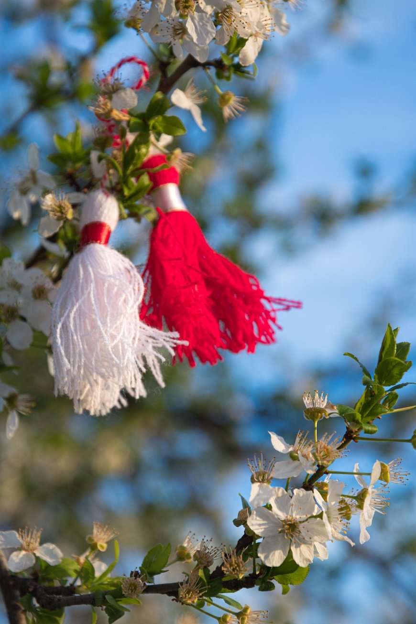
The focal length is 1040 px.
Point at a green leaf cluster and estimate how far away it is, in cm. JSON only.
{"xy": [379, 385], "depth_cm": 26.5}
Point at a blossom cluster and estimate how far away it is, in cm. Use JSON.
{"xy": [315, 503], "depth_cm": 25.9}
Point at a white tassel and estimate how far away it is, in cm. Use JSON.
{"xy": [102, 320], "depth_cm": 30.4}
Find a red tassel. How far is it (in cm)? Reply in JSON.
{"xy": [202, 289], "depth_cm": 32.8}
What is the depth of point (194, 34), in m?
0.306
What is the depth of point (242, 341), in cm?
32.8
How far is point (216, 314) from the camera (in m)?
0.332
